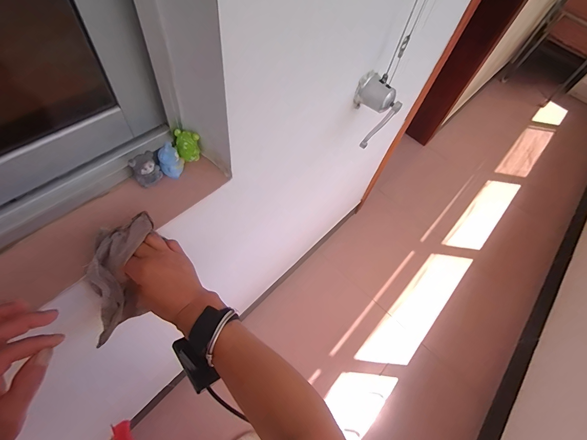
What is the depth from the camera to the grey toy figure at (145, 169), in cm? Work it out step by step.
Opposite edges: (140, 154), (152, 185)
Physical size across the view ~ 5.2 cm
Apparent size = sqrt((152 - 140)**2 + (185 - 154)**2) = 33 px
Focal length ~ 300 px
Depth = focal length * physical size / apparent size = 300 * 5.2 / 33 = 47.3 cm
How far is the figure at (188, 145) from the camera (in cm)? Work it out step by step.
Opposite edges: (186, 130), (186, 162)
Physical size across the view ~ 5.5 cm
Apparent size = 162 - 130 = 32 px
Depth = focal length * physical size / apparent size = 300 * 5.5 / 32 = 51.6 cm
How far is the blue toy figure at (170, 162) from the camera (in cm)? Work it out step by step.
Opposite edges: (159, 148), (179, 176)
Physical size across the view ~ 5.6 cm
Apparent size = sqrt((179 - 159)**2 + (176 - 148)**2) = 34 px
Depth = focal length * physical size / apparent size = 300 * 5.6 / 34 = 49.4 cm
